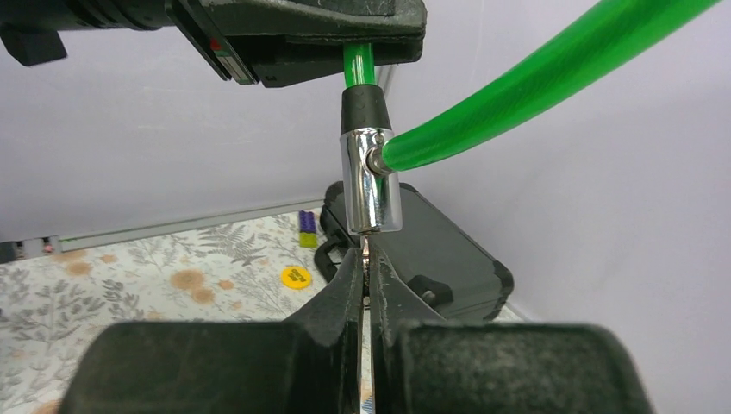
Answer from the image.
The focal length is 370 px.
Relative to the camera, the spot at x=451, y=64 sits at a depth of 747 millimetres.
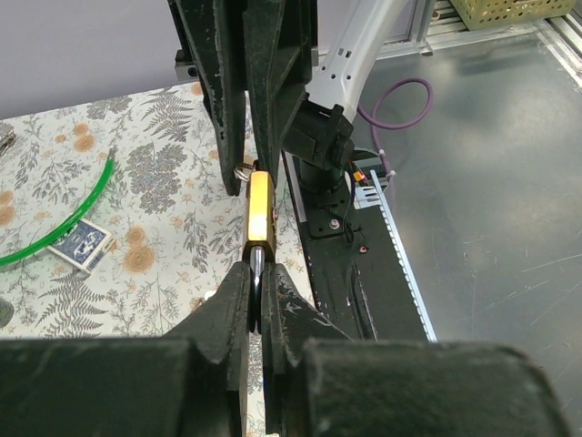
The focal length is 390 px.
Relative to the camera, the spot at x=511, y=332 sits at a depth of 475 millimetres.
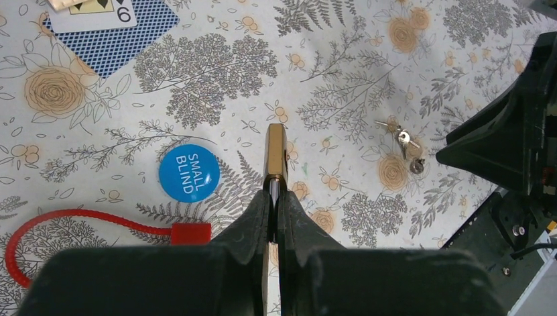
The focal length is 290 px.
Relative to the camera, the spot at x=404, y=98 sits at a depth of 341 millimetres.
